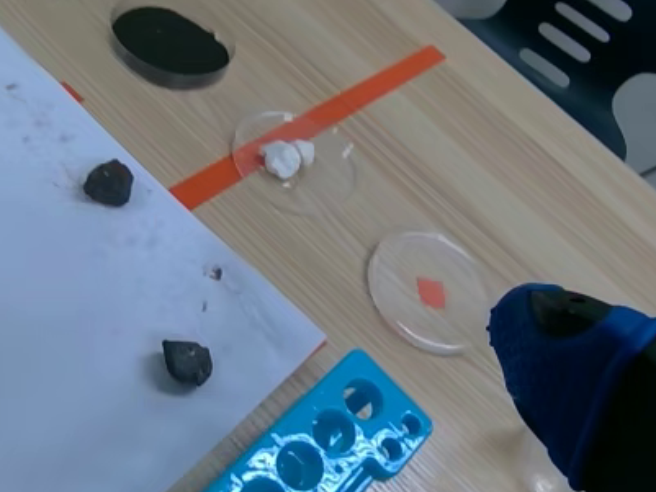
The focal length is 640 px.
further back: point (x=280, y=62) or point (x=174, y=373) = point (x=280, y=62)
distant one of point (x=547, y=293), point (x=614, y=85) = point (x=614, y=85)
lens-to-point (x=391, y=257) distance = 43.1 cm
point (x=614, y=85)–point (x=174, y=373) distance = 117.2 cm
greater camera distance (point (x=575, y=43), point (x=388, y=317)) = point (x=575, y=43)
